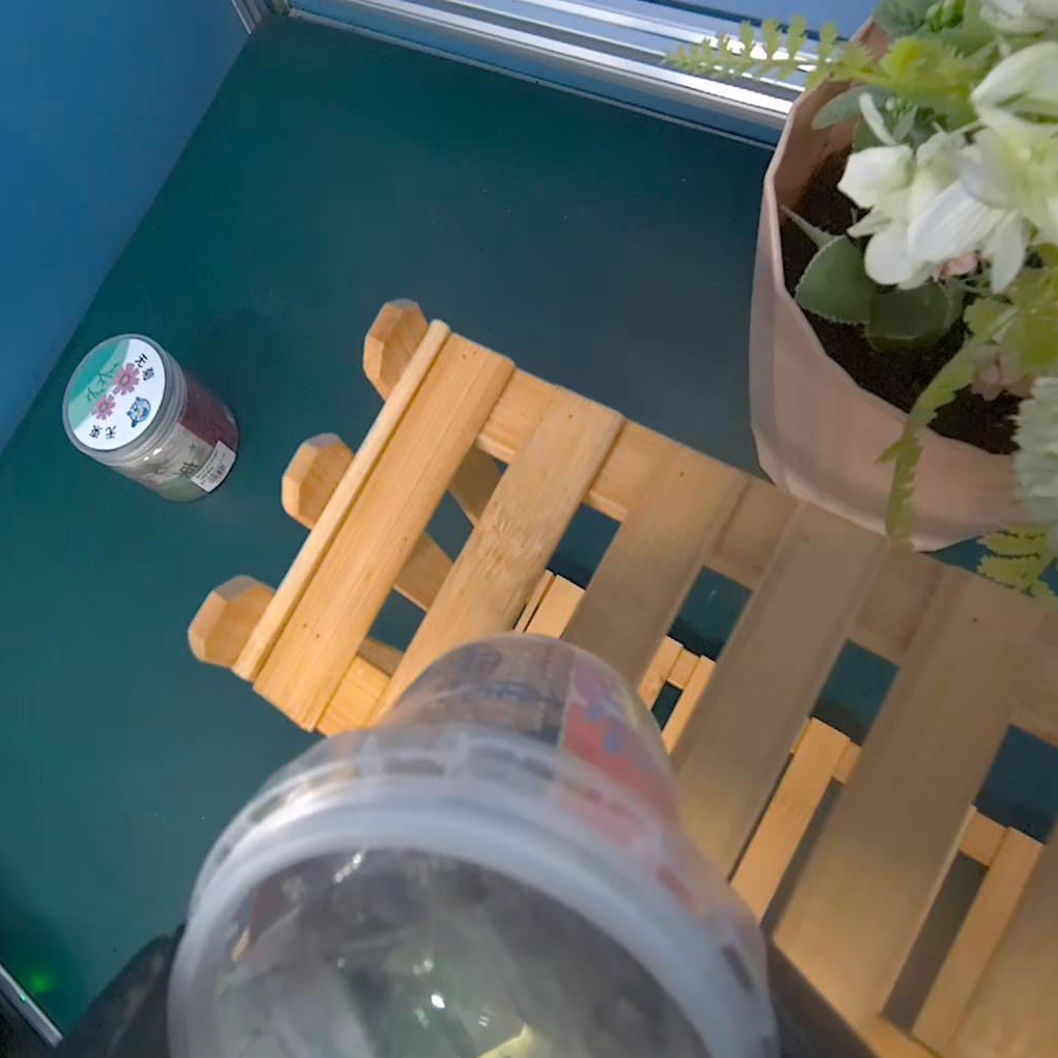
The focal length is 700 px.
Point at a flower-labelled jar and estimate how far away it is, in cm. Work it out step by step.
Pixel: (148, 421)
Endpoints: (114, 469), (187, 375)
Span in the image = √((187 - 114)² + (469 - 375)²) = 119 px
Real span ≈ 7.5 cm
Depth = focal length · real span / span in the image = 700 · 7.5 / 119 = 44.1 cm
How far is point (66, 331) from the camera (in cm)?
61.3
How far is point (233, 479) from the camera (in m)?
0.52
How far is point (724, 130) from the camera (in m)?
0.47
